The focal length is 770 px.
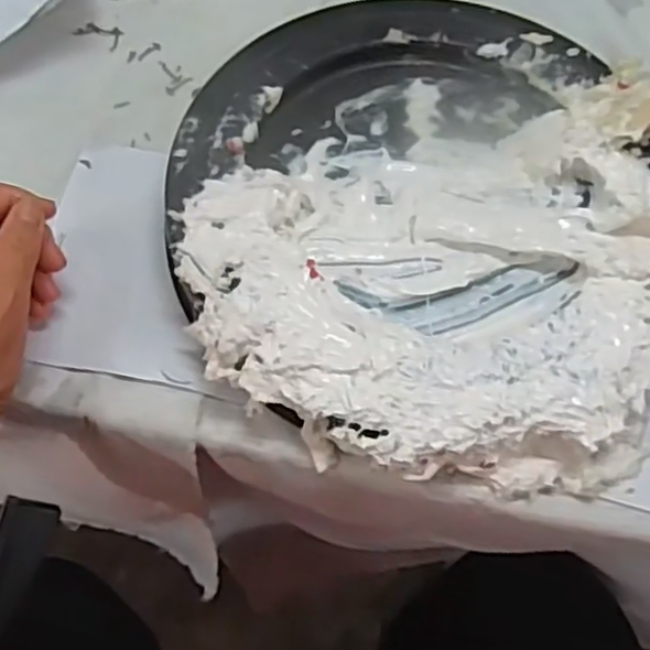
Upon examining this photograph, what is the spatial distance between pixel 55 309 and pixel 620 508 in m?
0.30

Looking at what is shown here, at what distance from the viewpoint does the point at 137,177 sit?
0.46 m

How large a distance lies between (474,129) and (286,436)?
0.685 feet

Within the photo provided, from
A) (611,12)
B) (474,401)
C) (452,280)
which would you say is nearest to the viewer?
(474,401)

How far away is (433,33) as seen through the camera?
461mm

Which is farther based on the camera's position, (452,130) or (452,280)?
(452,130)

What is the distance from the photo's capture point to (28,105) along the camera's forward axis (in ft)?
1.55

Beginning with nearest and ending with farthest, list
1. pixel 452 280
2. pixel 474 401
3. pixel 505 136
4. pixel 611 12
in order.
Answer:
1. pixel 474 401
2. pixel 452 280
3. pixel 505 136
4. pixel 611 12

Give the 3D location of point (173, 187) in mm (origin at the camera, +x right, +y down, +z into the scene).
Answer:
(-82, -74, 409)

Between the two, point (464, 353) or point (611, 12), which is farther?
point (611, 12)

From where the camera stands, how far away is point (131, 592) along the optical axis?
1.01 metres

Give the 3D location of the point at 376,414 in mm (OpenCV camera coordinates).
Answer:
(23, 40, 359)

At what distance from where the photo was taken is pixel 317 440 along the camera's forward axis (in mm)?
385

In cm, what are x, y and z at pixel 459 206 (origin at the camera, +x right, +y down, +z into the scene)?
(7.3, -6.5, 41.6)

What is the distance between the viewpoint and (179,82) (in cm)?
49.0

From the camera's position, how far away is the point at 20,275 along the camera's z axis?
0.36 metres

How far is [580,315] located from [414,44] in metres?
0.20

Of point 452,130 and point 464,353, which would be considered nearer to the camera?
point 464,353

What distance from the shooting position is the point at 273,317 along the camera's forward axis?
37.1 centimetres

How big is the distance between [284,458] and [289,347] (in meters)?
0.06

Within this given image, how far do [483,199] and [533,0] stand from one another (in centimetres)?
18.8

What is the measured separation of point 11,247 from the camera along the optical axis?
364 millimetres

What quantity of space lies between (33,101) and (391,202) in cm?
24.1
